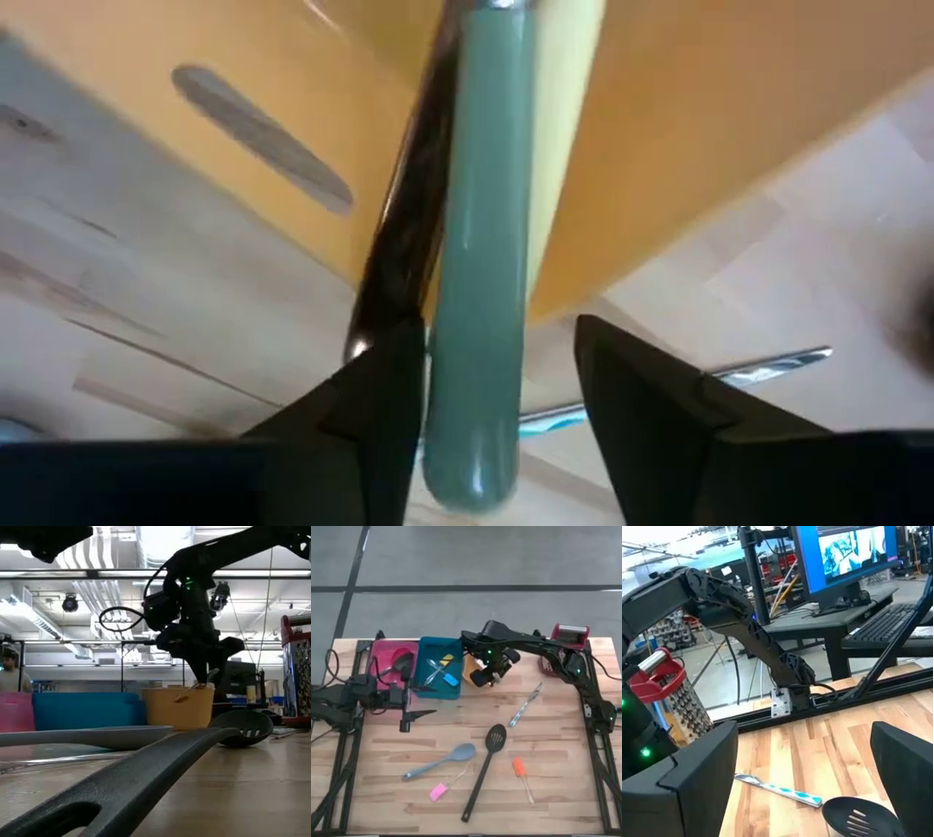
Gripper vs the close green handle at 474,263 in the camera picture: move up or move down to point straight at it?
Up.

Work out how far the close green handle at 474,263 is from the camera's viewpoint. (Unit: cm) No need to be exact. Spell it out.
Nine centimetres.

